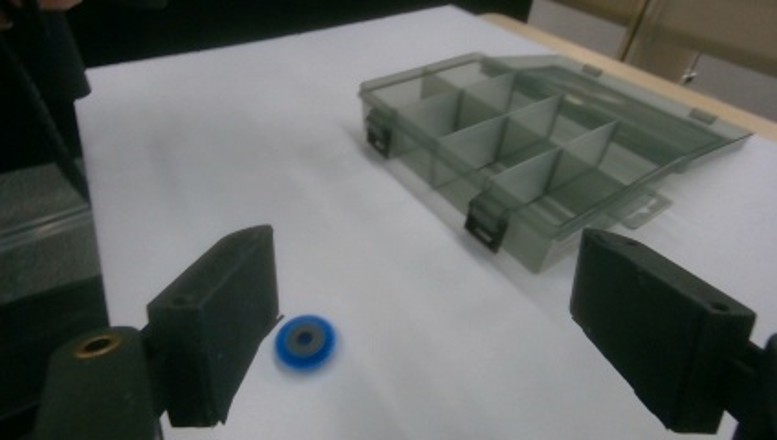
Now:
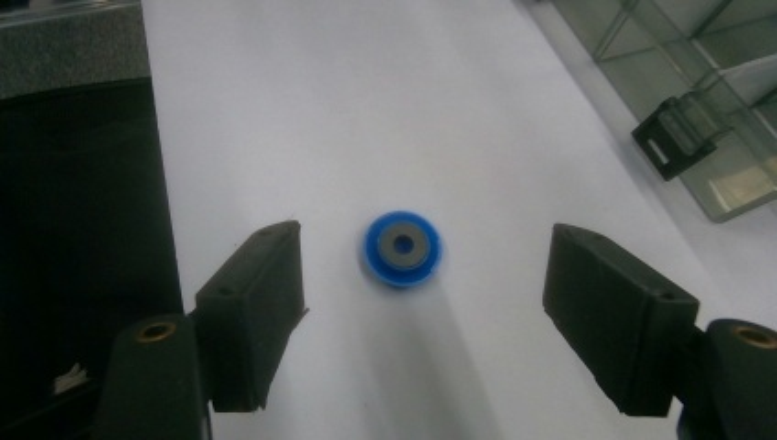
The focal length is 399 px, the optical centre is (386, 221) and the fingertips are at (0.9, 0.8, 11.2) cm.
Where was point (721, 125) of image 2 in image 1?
[502, 208]
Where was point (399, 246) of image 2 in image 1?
[301, 339]
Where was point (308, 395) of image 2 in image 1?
out of view
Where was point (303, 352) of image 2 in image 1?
out of view
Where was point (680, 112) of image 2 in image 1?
[480, 206]
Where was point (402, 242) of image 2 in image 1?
[303, 337]
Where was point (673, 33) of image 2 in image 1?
[467, 167]
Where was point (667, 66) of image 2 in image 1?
[465, 184]
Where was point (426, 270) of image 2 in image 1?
[323, 354]
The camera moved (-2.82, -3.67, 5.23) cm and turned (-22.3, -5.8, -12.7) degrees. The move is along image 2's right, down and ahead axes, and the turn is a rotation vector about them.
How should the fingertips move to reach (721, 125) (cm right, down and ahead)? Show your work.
Same point in image 1: (502, 208)
Lens distortion: small
With the camera's turn undone = (502, 208) rotated by (22.3, 5.8, 12.7) degrees = (578, 75)
Parallax in x = 578 - 721 = -143 px
Pixels from centre = 578 - 386 = 192 px
Depth = (focal length * move right - pixels from centre * move ahead) / parallax = (399 * (-2.82) - 192 * 5.23) / (-143) = (-1125.18 - 1004.16) / (-143) = -2129.34 / (-143) = 14.9 cm
Right of the camera = (x - centre x) * depth / focal length = (721 - 386) * 14.9 / 399 = 12.5 cm
Down from the camera = (y - centre y) * depth / focal length = (125 - 221) * 14.9 / 399 = -3.6 cm
Offset = (right, down, depth) - fingertips = (12.5, -3.6, 14.9) - (0.9, 0.8, 11.2) = (11.6, -4.4, 3.7) cm
Between the fingers? no
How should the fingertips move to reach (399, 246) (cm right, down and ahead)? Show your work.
Same point in image 1: (301, 339)
Lens distortion: small
With the camera's turn undone = (301, 339) rotated by (22.3, 5.8, 12.7) degrees = (339, 165)
Parallax in y = 165 - 246 = -81 px
Pixels from centre = 165 - 221 = -56 px
Depth = (focal length * move down - pixels from centre * move ahead) / parallax = (399 * (-3.67) - (-56) * 5.23) / (-81) = (-1464.33 - (-292.88)) / (-81) = -1171.45 / (-81) = 14.5 cm
Right of the camera = (x - centre x) * depth / focal length = (399 - 386) * 14.5 / 399 = 0.5 cm
Down from the camera = (y - centre y) * depth / focal length = (246 - 221) * 14.5 / 399 = 0.9 cm
Offset = (right, down, depth) - fingertips = (0.5, 0.9, 14.5) - (0.9, 0.8, 11.2) = (-0.4, 0.1, 3.3) cm
Between the fingers? no
